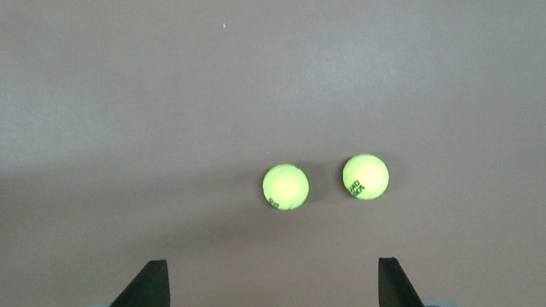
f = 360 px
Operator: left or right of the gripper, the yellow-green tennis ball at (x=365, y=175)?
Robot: From what I can see, right.
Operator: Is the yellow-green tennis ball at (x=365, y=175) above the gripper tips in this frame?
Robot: Yes.
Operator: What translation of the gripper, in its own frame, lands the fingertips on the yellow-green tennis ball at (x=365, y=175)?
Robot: You'd move 111 mm right, 38 mm down and 343 mm forward.
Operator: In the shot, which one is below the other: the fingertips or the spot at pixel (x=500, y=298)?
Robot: In the shot, the spot at pixel (x=500, y=298) is below the fingertips.
